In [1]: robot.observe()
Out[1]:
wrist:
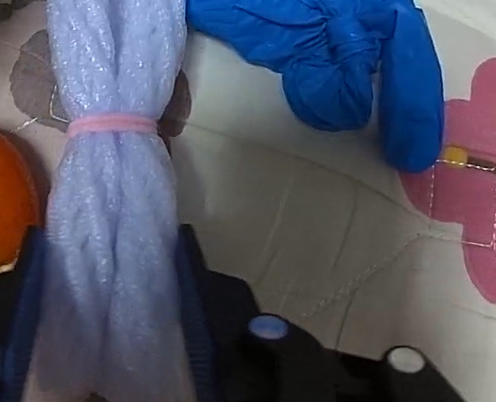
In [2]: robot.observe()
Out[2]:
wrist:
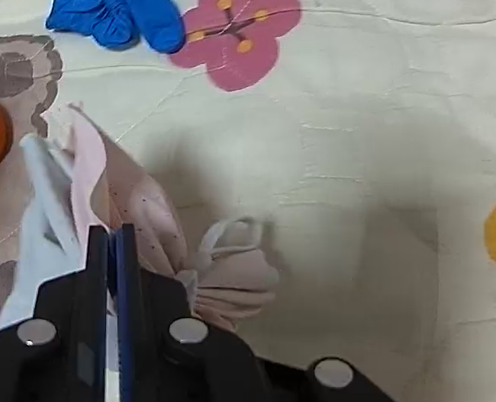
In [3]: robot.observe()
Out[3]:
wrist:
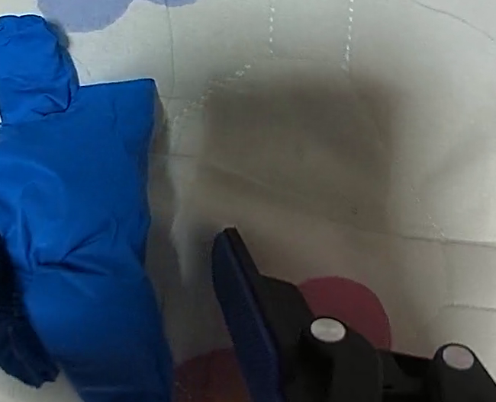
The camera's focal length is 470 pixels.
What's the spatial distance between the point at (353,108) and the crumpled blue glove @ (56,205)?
3.6in.
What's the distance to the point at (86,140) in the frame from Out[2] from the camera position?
6.2in.
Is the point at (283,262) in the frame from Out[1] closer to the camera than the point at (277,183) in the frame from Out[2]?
Yes.
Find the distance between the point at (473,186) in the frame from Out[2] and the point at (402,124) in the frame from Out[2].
2.0in.
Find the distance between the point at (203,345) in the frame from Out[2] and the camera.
3.2in.
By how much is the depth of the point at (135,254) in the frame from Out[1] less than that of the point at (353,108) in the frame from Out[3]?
1.0in.
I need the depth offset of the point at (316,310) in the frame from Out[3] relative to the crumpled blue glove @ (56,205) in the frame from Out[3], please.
0.9in.
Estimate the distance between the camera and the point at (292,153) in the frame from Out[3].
5.5in.
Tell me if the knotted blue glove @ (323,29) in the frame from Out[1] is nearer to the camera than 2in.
No.
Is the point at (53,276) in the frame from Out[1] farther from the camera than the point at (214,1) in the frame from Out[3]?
No.
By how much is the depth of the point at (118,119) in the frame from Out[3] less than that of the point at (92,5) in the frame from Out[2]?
5.5in.
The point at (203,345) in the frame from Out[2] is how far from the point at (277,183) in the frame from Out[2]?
5.9in.
